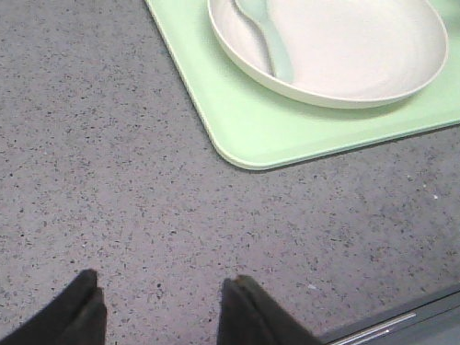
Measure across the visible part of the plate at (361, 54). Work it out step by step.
True span ≈ 19.8 cm
Opposite edges: (226, 54), (447, 54)
Apparent span = 447 − 226 = 221 px
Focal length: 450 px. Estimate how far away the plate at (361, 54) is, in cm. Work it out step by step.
Depth = focal length × true span / apparent span = 450 × 19.8 / 221 = 40.3 cm
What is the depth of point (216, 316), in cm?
29.1
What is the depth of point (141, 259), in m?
0.307
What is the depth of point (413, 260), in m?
0.325
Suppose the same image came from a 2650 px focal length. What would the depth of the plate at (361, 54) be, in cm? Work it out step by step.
Depth = focal length × true span / apparent span = 2650 × 19.8 / 221 = 237.4 cm
